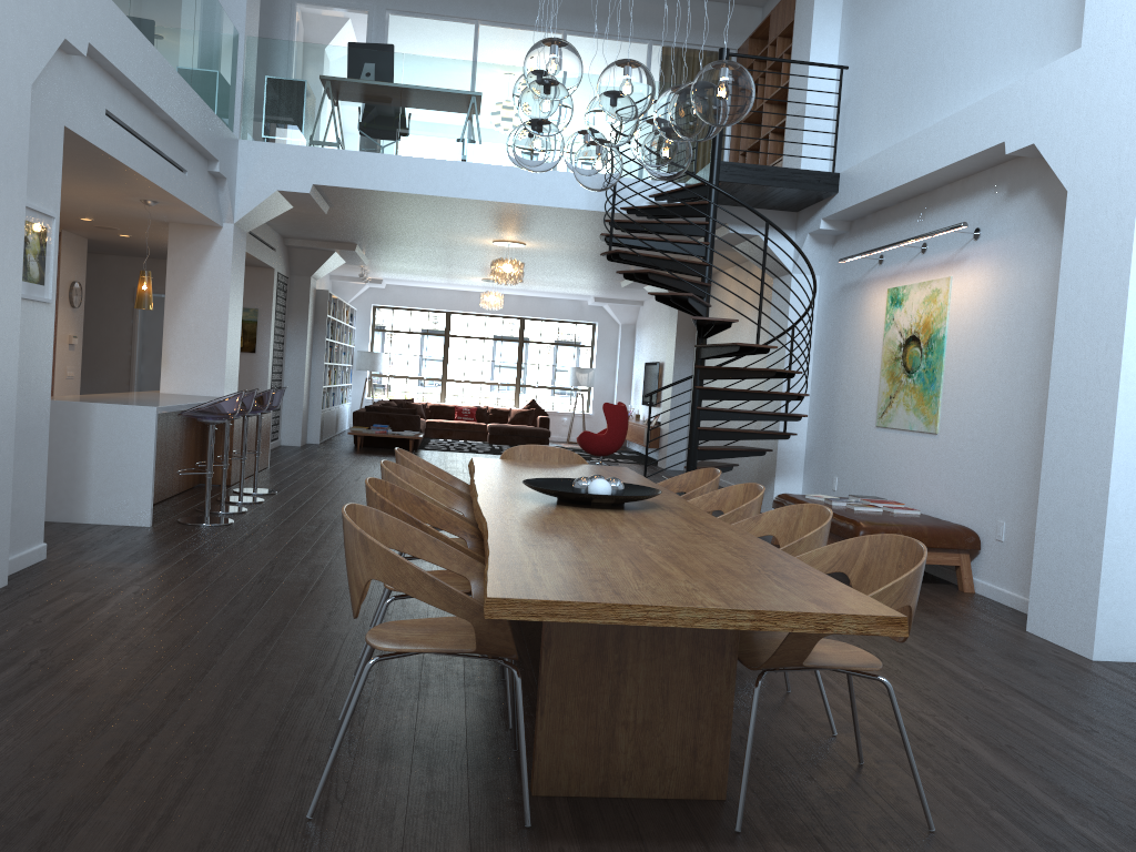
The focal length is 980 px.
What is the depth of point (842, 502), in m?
7.667
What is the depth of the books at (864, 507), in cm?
743.1
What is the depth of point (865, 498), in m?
8.064
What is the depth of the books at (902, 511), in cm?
743.9
